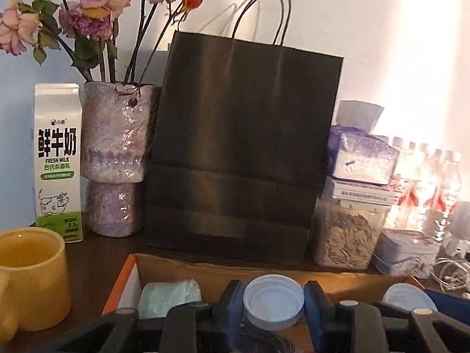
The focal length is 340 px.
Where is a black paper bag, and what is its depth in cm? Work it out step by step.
Location: (241, 147)
Edge pixels: (223, 257), (256, 42)
Span in pixels = √((256 − 223)² + (257 − 42)²) = 218 px
Physical span ≈ 32.5 cm
Distance from the camera = focal length × physical span ÷ span in pixels = 340 × 32.5 ÷ 218 = 50.7 cm
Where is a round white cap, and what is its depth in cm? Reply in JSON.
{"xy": [274, 301], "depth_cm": 13.7}
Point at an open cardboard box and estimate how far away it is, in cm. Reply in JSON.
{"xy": [122, 285], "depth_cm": 27.6}
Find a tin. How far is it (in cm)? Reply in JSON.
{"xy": [407, 257], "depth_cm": 53.5}
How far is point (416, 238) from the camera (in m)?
0.566
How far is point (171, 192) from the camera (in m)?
0.489
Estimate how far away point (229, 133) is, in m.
0.478
